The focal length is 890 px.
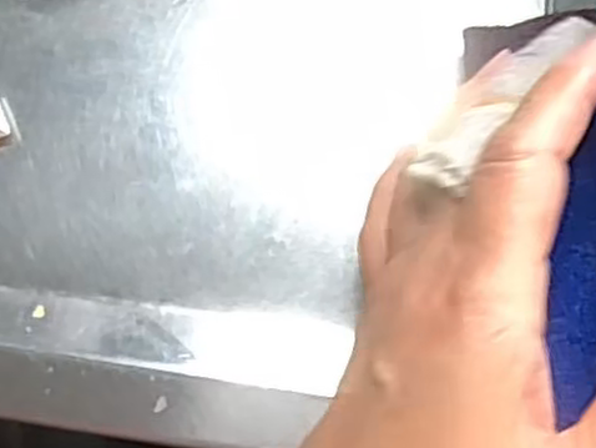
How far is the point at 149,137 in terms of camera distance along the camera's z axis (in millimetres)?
316

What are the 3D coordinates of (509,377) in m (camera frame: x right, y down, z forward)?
(0.046, 0.033, 0.197)

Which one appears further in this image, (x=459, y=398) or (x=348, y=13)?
(x=348, y=13)

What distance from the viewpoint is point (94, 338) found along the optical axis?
298 millimetres

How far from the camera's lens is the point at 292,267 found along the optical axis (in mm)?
304

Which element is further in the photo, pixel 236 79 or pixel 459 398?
pixel 236 79

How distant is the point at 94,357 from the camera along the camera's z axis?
0.295 metres

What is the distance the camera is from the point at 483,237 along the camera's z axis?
8.14 inches

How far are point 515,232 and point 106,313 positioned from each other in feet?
0.504

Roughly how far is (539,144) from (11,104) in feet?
0.649

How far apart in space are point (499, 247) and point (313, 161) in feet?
0.393

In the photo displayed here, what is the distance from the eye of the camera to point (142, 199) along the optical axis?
1.019 feet

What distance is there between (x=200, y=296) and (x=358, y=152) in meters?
0.075

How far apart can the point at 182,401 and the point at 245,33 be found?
0.134m

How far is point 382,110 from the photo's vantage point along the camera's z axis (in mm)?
318

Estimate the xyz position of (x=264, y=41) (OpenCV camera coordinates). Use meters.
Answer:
(-0.012, -0.067, 0.326)

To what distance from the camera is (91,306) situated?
30.4cm

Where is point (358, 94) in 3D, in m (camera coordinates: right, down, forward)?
(0.022, -0.047, 0.321)

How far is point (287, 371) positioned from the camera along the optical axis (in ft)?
0.954

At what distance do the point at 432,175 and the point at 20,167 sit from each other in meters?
0.162

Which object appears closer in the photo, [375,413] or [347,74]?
[375,413]
